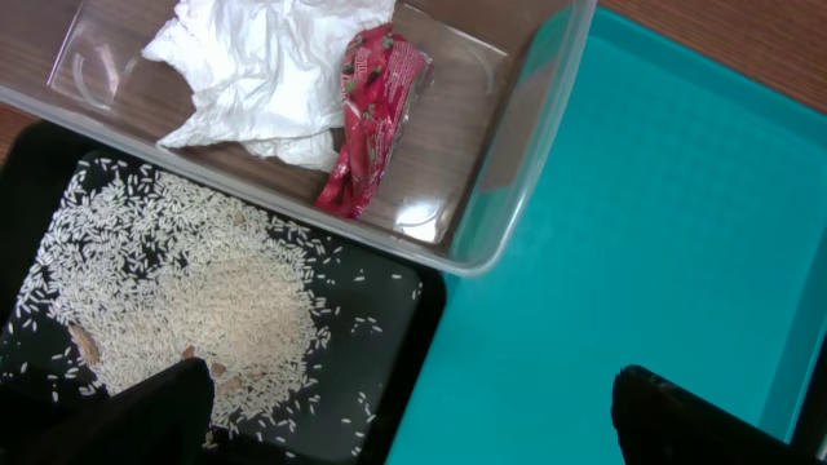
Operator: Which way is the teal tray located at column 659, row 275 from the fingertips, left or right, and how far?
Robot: right by 19.1cm
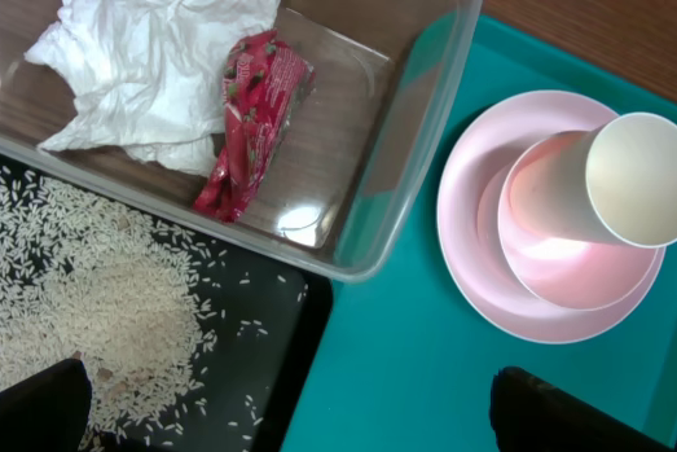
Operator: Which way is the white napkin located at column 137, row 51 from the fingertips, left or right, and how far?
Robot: left by 9.6cm
